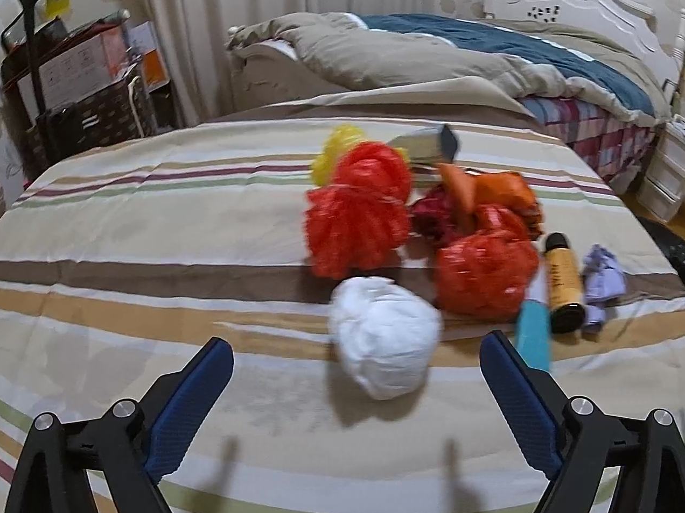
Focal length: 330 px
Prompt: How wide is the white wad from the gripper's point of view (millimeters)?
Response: Approx. 48 mm.

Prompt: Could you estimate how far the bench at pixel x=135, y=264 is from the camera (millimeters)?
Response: Approx. 203 mm.

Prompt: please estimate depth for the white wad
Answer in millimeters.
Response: Approx. 130 mm.

